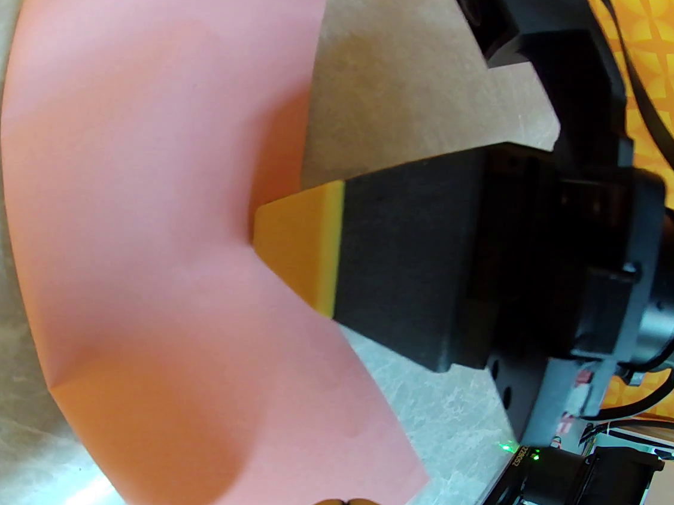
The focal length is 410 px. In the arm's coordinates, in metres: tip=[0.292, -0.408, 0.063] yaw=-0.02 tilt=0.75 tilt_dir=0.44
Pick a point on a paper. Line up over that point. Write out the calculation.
Paper: pixel (148, 227)
Spot straight below the gripper: (217, 426)
Offset right in the image ≈ -0.020 m
Offset up in the image ≈ 0.066 m
Image right, in the arm's axes = (cos(yaw), sin(yaw)) = (cos(-0.02), sin(-0.02)) = (1.000, -0.020)
Image up, in the arm's axes = (-sin(yaw), cos(yaw)) = (0.020, 1.000)
Move = offset right × image right + offset up × image up = -0.020 × (1.000, -0.020) + 0.066 × (0.020, 1.000) = (-0.019, 0.066) m
Goal = tip + move = (0.292, -0.408) + (-0.019, 0.066) = (0.273, -0.342) m
Distance to move = √((-0.019)² + 0.066²) = 0.069 m
Already lined up (within 0.02 m)? 0.069 ≥ 0.02, so no
